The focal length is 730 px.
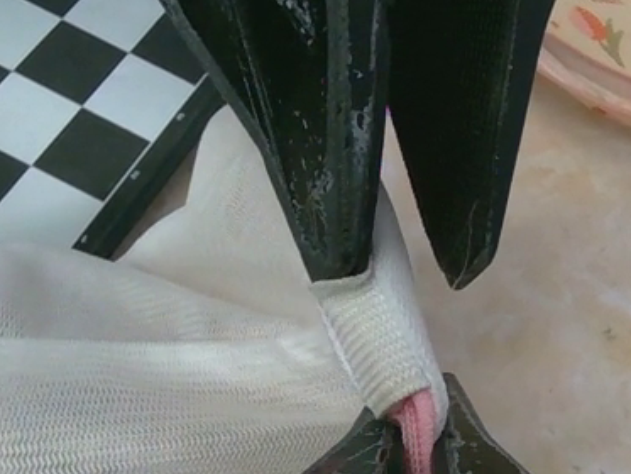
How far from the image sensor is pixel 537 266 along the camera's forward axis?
344mm

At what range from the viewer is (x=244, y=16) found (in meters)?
0.128

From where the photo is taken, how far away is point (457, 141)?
12.1 cm

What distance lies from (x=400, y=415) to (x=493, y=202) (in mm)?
37

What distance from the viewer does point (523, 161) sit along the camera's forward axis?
1.216ft

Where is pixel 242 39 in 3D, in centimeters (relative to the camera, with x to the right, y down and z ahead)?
(-1.1, -3.3, 12.9)

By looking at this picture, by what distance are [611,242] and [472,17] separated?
268 mm

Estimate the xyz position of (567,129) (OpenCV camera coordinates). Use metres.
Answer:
(0.135, -0.058, 0.380)

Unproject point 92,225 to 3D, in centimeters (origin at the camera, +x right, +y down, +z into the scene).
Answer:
(-9.1, -0.4, 32.6)

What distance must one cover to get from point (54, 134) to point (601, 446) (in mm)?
277

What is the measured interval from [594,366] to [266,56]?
258 mm

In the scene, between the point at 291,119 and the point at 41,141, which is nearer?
the point at 291,119

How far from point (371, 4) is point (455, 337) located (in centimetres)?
24.6

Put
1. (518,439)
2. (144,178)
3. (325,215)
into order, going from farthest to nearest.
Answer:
(144,178) > (518,439) > (325,215)

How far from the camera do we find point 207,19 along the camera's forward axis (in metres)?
0.132

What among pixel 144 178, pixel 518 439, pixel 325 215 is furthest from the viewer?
pixel 144 178

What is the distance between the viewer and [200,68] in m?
0.363

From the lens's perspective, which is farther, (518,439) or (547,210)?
(547,210)

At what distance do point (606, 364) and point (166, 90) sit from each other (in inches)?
9.45

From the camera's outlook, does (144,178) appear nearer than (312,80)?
No

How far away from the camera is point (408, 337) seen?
11.8 centimetres

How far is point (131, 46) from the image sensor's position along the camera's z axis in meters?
0.368

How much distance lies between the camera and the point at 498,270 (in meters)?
0.343
